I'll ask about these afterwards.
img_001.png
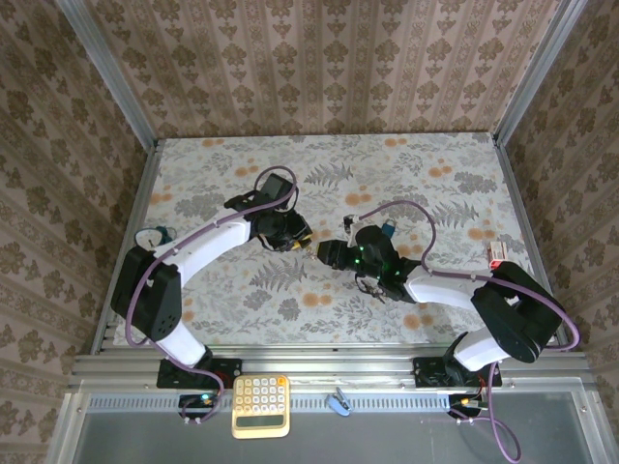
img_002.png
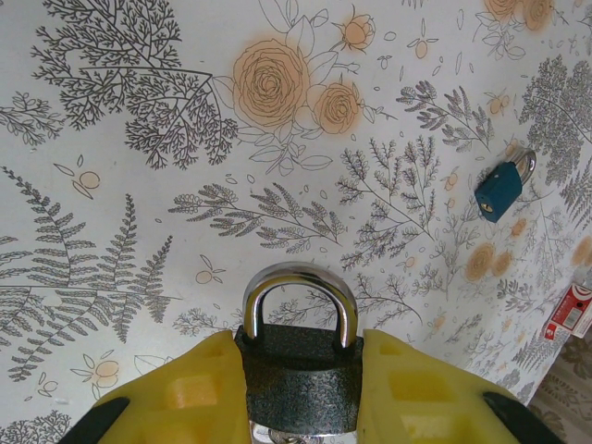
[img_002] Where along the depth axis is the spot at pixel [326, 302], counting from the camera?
247 mm
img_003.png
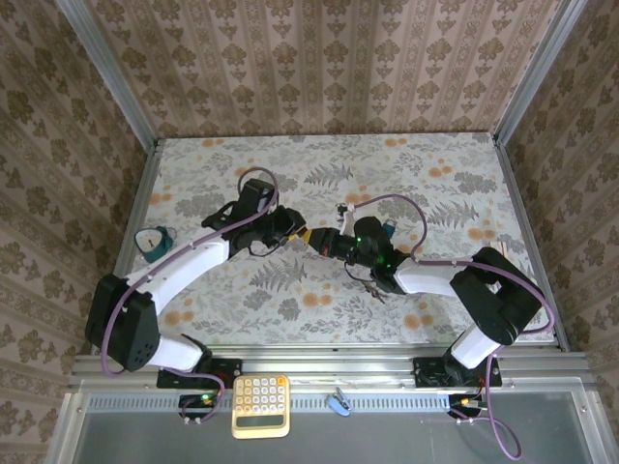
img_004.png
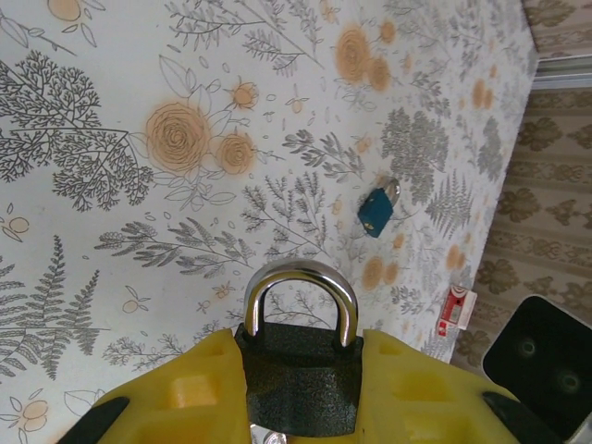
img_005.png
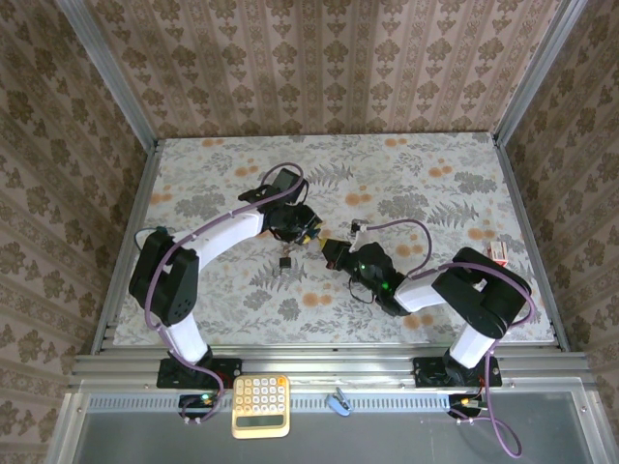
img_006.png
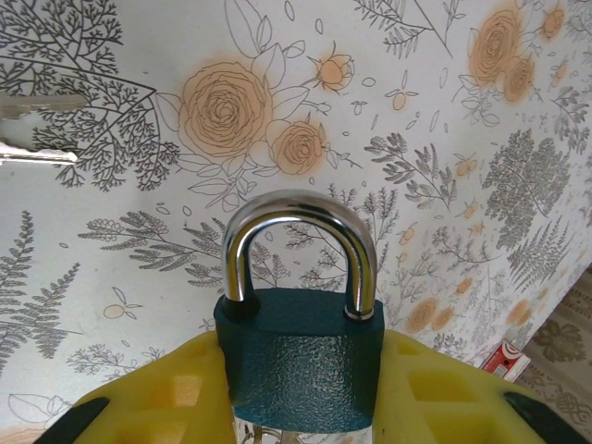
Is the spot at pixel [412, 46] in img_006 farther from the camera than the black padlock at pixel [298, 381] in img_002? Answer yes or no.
Yes
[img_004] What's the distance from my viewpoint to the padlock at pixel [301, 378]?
79 mm
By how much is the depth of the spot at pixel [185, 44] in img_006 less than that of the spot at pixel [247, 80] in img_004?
106 mm
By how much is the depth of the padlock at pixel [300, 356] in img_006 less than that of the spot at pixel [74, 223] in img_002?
73 mm
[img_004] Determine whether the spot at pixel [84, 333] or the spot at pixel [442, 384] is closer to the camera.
The spot at pixel [442, 384]
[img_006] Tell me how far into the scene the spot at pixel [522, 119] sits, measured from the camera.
266 mm
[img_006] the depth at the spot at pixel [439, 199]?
258 mm
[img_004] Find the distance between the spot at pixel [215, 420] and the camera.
58 mm
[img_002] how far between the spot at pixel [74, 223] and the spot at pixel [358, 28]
164 mm
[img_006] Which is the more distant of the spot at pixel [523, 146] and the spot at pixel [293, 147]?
The spot at pixel [523, 146]
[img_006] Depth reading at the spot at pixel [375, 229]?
235 mm
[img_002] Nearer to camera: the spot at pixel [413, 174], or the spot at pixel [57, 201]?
The spot at pixel [57, 201]
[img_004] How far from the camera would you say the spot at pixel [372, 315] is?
415 mm
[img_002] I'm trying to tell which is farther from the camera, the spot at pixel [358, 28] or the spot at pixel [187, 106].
The spot at pixel [358, 28]
